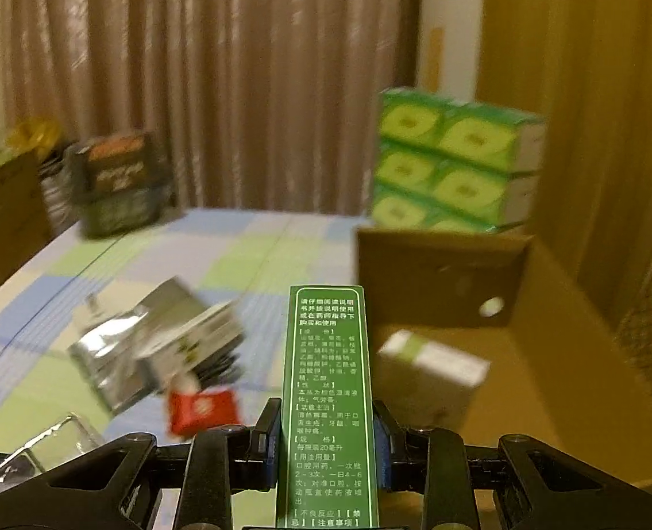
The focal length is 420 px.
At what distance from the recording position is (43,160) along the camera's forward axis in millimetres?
1374

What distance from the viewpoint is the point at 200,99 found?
1497 millimetres

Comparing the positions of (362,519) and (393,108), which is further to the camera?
(393,108)

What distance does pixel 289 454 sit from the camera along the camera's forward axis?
11.5 centimetres

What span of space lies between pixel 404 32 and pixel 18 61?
5.491ft

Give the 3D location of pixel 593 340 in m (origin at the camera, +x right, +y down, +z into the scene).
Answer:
(0.233, 0.060, 0.319)

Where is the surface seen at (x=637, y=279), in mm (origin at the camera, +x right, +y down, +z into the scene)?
(732, 15, 821)

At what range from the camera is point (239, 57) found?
1438mm

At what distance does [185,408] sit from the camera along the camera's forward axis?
367 millimetres

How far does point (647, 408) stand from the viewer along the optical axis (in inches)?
9.04

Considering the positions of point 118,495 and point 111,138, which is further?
point 111,138

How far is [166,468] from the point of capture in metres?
0.082

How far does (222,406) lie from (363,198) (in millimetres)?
1376

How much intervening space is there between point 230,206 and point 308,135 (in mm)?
424

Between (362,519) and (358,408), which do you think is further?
(358,408)

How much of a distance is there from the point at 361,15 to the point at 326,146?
520 mm

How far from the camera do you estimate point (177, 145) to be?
5.123 ft

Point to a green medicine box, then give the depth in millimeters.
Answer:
(327, 403), 128 millimeters
